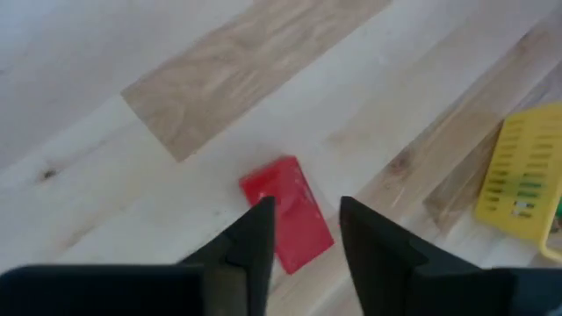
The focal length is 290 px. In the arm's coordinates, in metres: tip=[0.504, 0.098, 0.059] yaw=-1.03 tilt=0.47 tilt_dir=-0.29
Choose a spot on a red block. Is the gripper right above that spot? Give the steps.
Red block: at (303, 237)
Going straight down, the gripper lands at: (267, 188)
Gap right in the picture: about 0.021 m
Gap up in the picture: about -0.030 m
Picture right, in the arm's axes = (cos(yaw), sin(yaw)) = (cos(-1.03), sin(-1.03)) = (0.515, -0.857)
Picture up, in the arm's axes = (-sin(yaw), cos(yaw)) = (0.857, 0.515)
Move = gap right * picture right + gap up * picture up = 0.021 * (0.515, -0.857) + (-0.030) * (0.857, 0.515) = (-0.015, -0.033) m
New position = tip + move = (0.504, 0.098) + (-0.015, -0.033) = (0.489, 0.065) m
Distance to move = sqrt((-0.015)^2 + (-0.033)^2) = 0.036 m
Lined up (within 0.02 m)? 0.036 >= 0.02, so no
